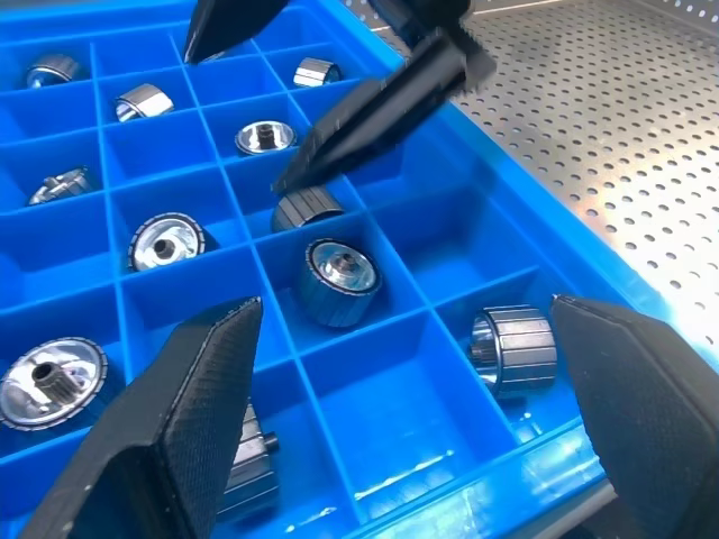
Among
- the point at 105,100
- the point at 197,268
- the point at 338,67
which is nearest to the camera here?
the point at 197,268

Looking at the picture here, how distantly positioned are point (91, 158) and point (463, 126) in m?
0.198

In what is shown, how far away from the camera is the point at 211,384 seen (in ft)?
0.242

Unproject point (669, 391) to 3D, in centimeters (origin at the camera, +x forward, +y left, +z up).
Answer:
(6.6, -4.7, -1.8)

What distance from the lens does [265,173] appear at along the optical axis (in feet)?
0.743

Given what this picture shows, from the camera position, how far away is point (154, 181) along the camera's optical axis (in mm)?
204

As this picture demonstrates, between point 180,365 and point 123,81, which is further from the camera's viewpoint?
point 123,81

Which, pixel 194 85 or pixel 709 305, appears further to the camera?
pixel 194 85

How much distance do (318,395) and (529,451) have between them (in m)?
0.083

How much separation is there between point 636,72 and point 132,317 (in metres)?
0.454

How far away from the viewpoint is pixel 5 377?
0.487 ft

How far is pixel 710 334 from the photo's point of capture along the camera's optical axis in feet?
0.666

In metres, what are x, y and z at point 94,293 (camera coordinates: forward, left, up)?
(0.164, 0.100, -0.008)

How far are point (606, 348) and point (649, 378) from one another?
0.50 inches

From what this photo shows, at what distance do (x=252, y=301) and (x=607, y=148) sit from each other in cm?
31.7

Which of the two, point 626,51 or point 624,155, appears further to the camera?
point 626,51

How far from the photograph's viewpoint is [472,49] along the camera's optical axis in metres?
0.144

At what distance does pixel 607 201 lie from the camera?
28.0cm

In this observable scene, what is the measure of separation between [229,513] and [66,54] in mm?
317

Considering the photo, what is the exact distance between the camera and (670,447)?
0.216 ft

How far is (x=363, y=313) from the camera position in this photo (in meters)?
0.192

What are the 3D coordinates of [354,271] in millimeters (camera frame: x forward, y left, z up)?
(188, 2, 0)

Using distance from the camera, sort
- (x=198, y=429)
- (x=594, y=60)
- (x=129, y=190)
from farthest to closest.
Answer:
(x=594, y=60) > (x=129, y=190) > (x=198, y=429)
